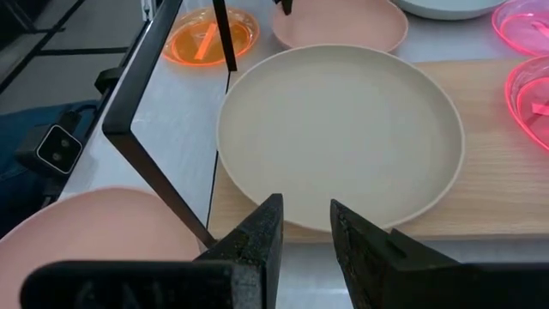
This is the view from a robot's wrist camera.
1. depth of the spot at <296, 123>
Answer in cm.
26.3 cm
2. How far away does the beige plate near <340, 135> sit from the point where this was shot? Answer in cm.
25.6 cm
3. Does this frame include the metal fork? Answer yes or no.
No
